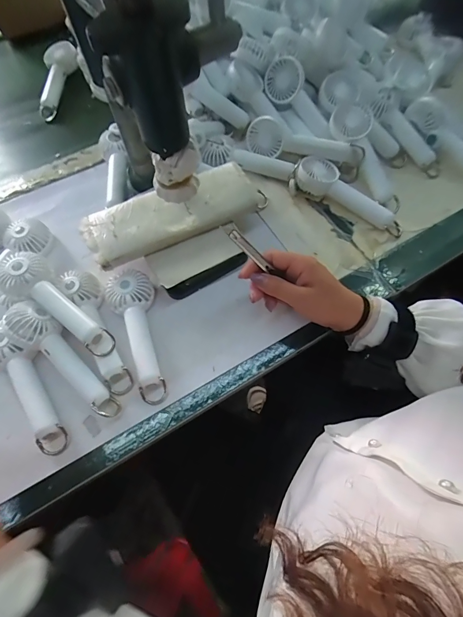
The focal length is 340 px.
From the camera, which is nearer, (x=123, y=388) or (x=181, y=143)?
(x=181, y=143)

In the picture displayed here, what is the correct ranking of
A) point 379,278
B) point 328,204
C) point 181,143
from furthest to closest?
point 328,204 > point 379,278 > point 181,143

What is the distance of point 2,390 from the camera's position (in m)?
0.390

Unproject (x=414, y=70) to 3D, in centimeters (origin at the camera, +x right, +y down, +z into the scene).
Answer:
(30.1, -39.1, 56.1)

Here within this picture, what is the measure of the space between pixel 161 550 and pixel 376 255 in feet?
2.933

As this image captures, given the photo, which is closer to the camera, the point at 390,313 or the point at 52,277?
the point at 390,313

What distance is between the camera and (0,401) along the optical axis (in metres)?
0.385

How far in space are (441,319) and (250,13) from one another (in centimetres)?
54.3

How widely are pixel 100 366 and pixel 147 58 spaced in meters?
0.291

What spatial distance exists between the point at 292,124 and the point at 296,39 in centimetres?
12.4

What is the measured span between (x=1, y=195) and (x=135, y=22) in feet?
1.275

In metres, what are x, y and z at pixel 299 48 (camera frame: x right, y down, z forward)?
(0.105, -0.400, 0.524)

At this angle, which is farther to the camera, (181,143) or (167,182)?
(167,182)

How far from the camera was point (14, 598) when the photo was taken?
9.02 inches

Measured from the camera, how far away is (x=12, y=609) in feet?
0.740

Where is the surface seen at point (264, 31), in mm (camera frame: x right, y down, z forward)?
(52, -441, 544)

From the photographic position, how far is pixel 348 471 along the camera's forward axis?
272 mm

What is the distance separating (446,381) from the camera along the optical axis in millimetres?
370

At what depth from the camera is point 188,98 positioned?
20.14 inches

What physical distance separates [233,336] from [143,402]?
129 mm

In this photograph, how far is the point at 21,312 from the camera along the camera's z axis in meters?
0.372

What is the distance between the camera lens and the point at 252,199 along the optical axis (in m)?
0.433

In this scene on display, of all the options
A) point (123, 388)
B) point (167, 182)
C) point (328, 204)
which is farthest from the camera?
point (328, 204)
